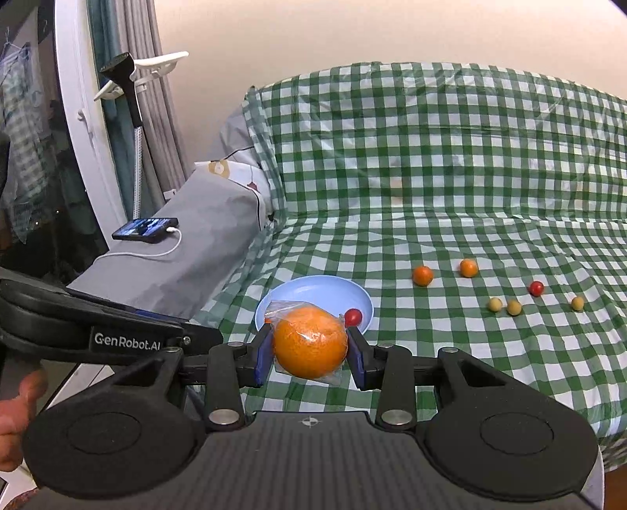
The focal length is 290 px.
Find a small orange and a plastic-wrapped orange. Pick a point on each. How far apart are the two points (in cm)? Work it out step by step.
Small orange: pixel (421, 275), depth ≈ 51.6 cm
Plastic-wrapped orange: pixel (310, 339), depth ≈ 11.8 cm
Offset in the image plane ≈ 20.5 cm
Depth offset = 51.6 - 11.8 = 39.8 cm
Total distance = √(offset in the image plane² + depth offset²) = √(20.5² + 39.8²) = 44.8 cm
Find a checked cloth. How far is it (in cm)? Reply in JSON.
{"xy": [395, 169], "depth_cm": 74.5}
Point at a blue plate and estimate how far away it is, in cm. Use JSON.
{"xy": [336, 294], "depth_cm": 52.7}
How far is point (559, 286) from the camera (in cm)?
42.9
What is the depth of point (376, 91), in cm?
67.9
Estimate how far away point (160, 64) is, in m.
0.645
